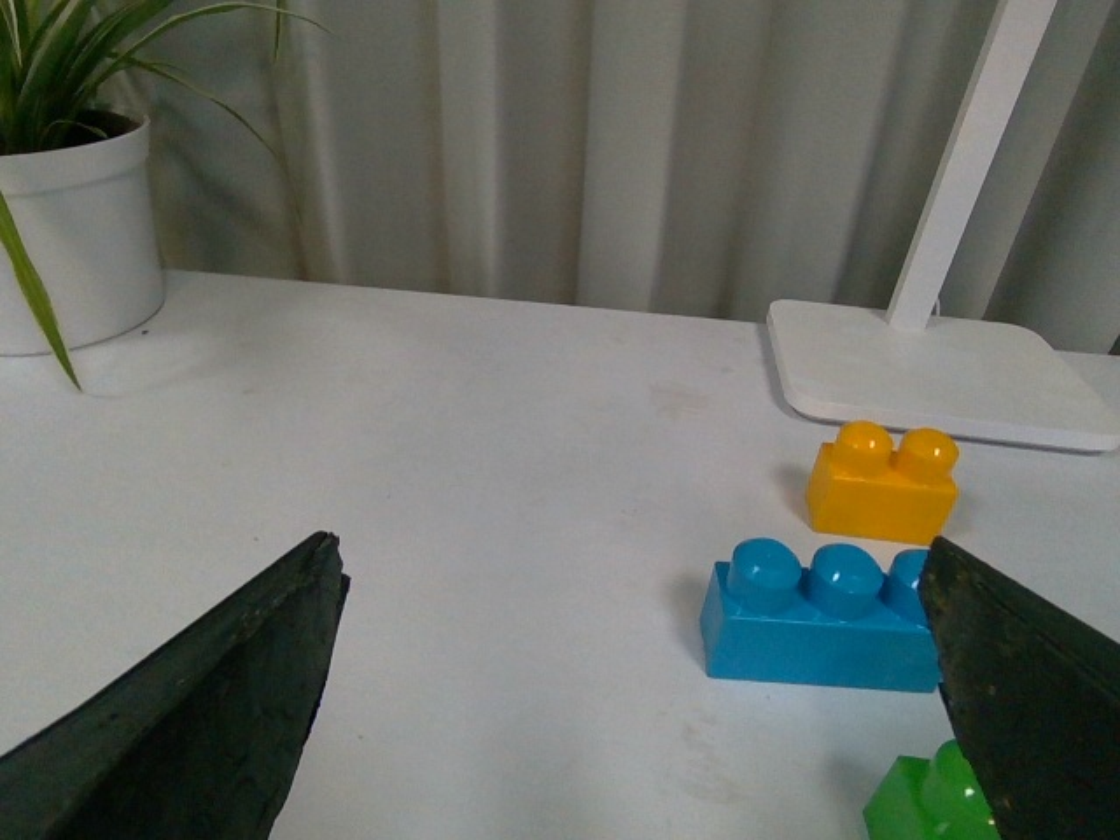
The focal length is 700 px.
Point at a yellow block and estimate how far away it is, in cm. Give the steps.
Location: (884, 485)
Endpoints: (876, 539), (889, 434)
Size in pixels = √((889 - 876)² + (539 - 434)²) = 106 px
Actual size ≈ 5.8 cm
Depth = focal length · actual size / size in pixels = 700 · 5.8 / 106 = 38.3 cm
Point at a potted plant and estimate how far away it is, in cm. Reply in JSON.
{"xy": [70, 210], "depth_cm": 43.7}
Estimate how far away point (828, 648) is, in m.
0.280
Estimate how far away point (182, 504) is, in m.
0.370
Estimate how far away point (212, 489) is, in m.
0.382
